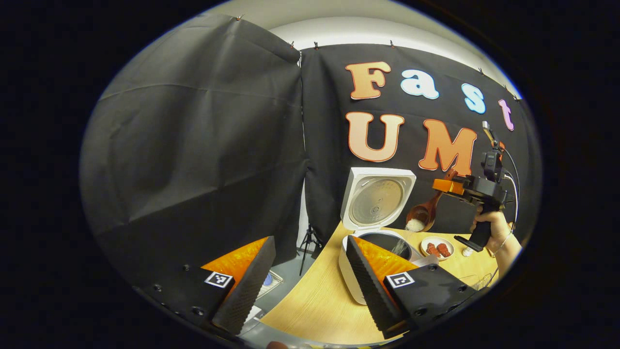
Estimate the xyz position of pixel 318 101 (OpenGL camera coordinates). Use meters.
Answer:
(0.051, 0.596, -0.969)

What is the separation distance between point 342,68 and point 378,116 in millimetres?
494

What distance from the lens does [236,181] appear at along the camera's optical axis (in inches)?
21.88

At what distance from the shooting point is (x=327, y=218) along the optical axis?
111.4 cm

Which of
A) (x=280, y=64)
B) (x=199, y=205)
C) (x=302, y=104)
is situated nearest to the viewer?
(x=199, y=205)

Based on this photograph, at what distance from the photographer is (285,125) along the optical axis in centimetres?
83.6

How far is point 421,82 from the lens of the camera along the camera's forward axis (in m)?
0.574

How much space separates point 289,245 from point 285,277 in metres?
0.412

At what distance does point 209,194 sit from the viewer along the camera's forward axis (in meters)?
0.445

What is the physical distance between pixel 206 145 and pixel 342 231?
0.766 metres

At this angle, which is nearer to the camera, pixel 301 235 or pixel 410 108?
pixel 410 108

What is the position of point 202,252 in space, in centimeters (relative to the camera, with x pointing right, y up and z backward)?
(-41.4, -33.0, -40.7)

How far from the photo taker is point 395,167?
772 mm

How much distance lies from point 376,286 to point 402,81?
1.052 meters

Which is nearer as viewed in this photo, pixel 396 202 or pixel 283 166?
pixel 396 202

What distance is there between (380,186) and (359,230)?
0.687 ft

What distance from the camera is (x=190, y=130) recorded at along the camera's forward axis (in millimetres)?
351

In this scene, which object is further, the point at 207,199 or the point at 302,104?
the point at 302,104

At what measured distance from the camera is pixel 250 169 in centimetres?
62.2

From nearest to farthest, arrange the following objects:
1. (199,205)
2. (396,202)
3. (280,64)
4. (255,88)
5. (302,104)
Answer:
(199,205) → (396,202) → (255,88) → (280,64) → (302,104)

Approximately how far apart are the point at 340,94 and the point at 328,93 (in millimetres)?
99

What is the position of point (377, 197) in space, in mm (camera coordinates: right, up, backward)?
(210, -78, -458)

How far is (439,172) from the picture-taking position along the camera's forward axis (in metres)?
0.619
